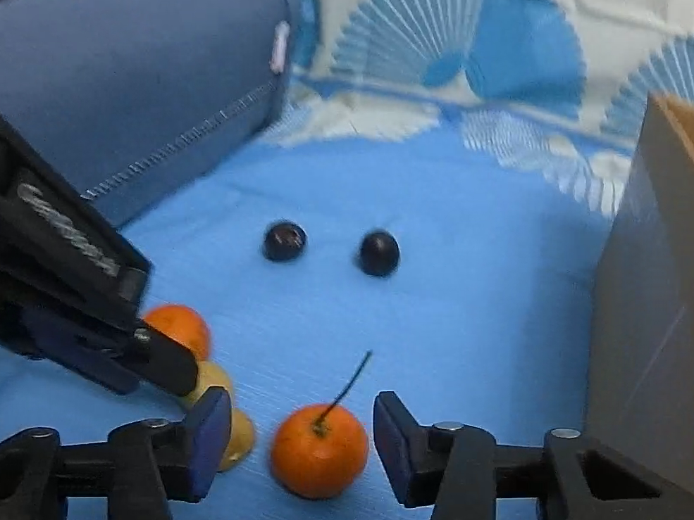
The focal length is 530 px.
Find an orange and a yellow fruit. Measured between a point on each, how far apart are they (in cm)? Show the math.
Orange: pixel (321, 449), depth ≈ 19.3 cm
Yellow fruit: pixel (246, 433), depth ≈ 20.9 cm
Gap across the image ≈ 3.0 cm
Depth gap = 20.9 − 19.3 = 1.6 cm
Total distance = √(gap across the image² + depth gap²) = √(3.0² + 1.6²) = 3.4 cm
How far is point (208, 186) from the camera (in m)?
0.41
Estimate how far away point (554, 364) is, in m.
0.26
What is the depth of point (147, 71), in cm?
35.1
